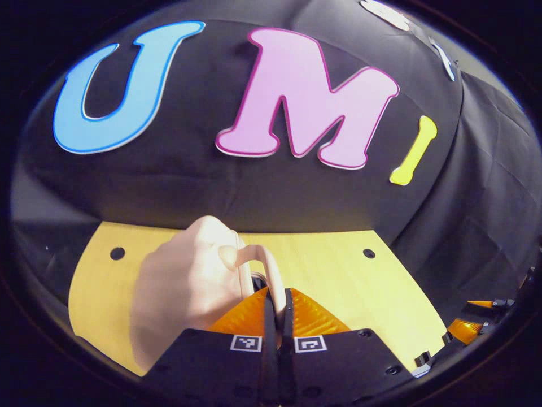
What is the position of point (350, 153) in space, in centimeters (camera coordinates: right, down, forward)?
(19.1, -13.9, 39.4)

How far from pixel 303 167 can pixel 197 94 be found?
0.289 m

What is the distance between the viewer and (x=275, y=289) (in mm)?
115

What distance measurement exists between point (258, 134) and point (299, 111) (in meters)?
0.096

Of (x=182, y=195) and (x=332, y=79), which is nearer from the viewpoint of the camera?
(x=332, y=79)

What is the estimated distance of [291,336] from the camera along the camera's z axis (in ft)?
0.218

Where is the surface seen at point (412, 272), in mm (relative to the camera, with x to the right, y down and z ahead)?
(706, 389, 633)

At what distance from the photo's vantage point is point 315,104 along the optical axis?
0.984ft

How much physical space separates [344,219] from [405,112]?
448 mm

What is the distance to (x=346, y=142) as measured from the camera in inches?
14.61

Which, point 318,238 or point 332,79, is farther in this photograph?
point 318,238

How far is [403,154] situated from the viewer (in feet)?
1.401

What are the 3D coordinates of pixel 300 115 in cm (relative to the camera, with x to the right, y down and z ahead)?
(5.5, -19.6, 31.1)

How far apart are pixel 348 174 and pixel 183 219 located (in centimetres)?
46.5

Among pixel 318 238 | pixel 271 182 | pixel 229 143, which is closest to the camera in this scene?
pixel 229 143

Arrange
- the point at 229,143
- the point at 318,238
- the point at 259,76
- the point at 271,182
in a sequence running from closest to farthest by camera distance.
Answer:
1. the point at 259,76
2. the point at 229,143
3. the point at 271,182
4. the point at 318,238

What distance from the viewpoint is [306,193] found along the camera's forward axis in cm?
47.3

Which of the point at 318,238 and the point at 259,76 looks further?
the point at 318,238

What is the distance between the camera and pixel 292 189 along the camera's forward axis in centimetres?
45.3

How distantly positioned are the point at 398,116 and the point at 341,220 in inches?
16.77

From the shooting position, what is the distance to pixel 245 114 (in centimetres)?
29.1

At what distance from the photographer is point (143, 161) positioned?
0.298 metres

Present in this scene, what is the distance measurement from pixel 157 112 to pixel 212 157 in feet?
0.521
